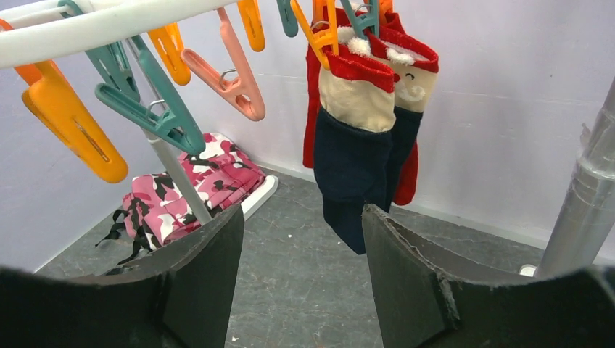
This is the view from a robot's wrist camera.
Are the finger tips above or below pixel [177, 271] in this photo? above
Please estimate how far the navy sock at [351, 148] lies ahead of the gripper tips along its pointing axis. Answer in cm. 10.2
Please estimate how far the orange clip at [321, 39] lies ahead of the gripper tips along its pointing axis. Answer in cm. 12.2
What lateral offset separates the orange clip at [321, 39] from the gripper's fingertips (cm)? right: 1.2
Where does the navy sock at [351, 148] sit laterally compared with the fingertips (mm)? right: 40
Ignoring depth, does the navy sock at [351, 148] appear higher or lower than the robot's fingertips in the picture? higher
